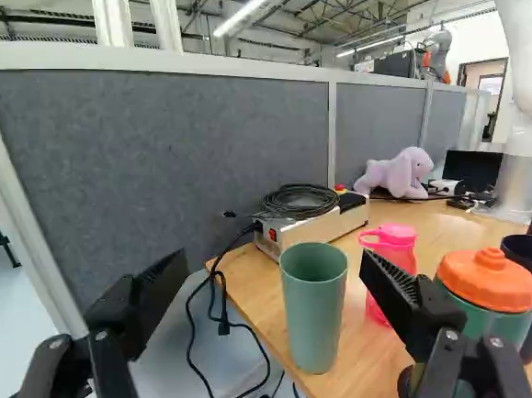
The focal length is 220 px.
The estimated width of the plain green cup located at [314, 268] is 7.0 centimetres.
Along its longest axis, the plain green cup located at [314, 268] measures 17.4 centimetres.
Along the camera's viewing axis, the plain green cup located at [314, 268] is 32.7 centimetres out.
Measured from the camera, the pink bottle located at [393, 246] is 31.7 centimetres away.
